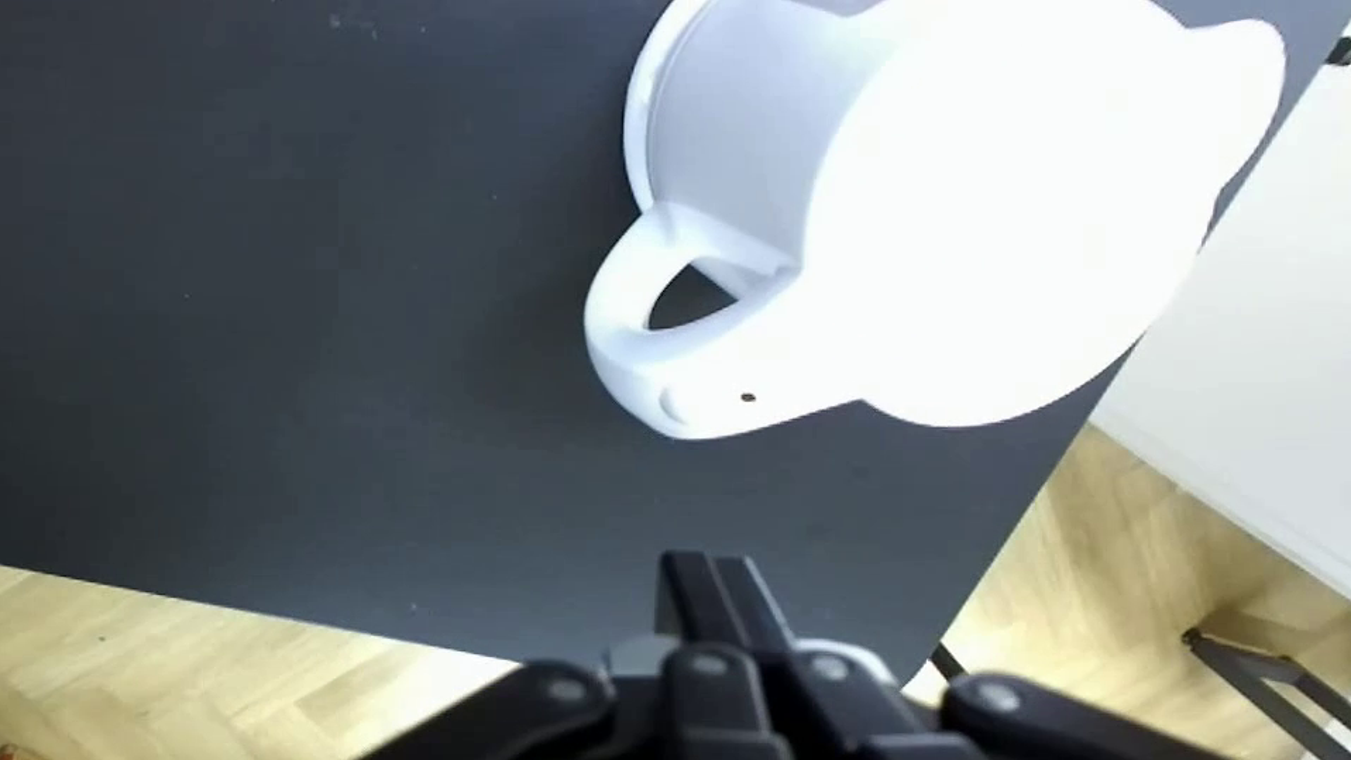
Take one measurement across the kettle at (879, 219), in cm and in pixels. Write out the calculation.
True size ≈ 18.9 cm
Opposite edges: (636, 219), (1210, 219)
Size in pixels = 1210 - 636 = 574 px
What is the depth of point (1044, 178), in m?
0.285
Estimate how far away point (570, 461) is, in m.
0.507
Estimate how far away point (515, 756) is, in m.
0.108
